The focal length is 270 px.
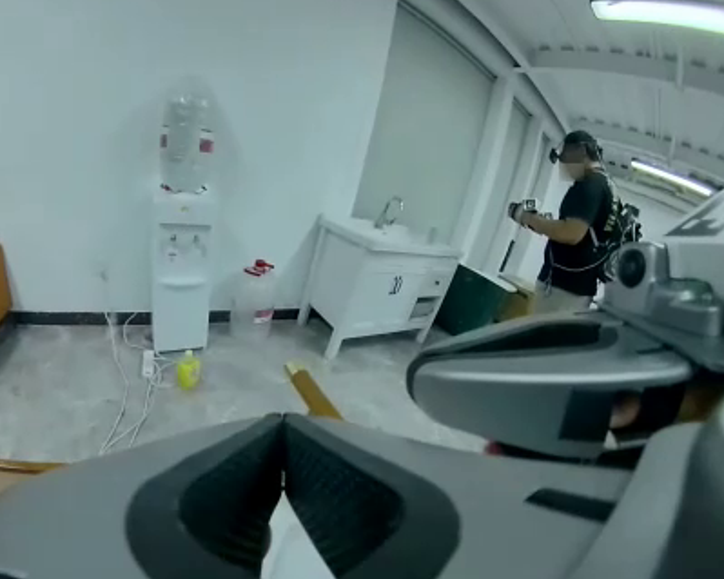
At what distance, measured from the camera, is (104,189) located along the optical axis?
0.88m

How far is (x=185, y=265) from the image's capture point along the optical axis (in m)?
1.08

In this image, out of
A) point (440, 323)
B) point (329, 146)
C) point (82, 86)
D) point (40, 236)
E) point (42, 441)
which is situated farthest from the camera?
point (440, 323)

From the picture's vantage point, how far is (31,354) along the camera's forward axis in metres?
0.69

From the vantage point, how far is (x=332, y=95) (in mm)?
1423

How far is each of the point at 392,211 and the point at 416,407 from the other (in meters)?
1.30

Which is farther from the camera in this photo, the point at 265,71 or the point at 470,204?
the point at 470,204

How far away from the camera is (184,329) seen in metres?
1.19

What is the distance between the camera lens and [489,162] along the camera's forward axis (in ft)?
8.73

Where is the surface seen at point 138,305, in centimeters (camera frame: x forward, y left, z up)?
(122.0, 126.3, -10.6)

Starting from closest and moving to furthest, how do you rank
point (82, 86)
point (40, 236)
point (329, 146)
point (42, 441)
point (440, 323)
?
point (42, 441)
point (82, 86)
point (40, 236)
point (329, 146)
point (440, 323)

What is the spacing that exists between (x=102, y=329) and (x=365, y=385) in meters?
1.59

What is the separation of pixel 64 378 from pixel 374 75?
8.064 ft

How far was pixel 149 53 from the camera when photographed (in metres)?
0.75

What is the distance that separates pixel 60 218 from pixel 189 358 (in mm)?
987

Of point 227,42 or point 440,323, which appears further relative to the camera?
point 440,323

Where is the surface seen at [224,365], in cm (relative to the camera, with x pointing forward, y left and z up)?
(128.4, 70.7, -41.7)

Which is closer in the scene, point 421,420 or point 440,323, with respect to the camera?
point 421,420

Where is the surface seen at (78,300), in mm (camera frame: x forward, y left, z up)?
(974, 1519, -75)

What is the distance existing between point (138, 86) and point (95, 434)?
1568 mm

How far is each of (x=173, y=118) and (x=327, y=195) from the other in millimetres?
1022

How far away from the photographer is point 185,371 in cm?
102.0

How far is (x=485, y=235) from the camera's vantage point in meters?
3.40
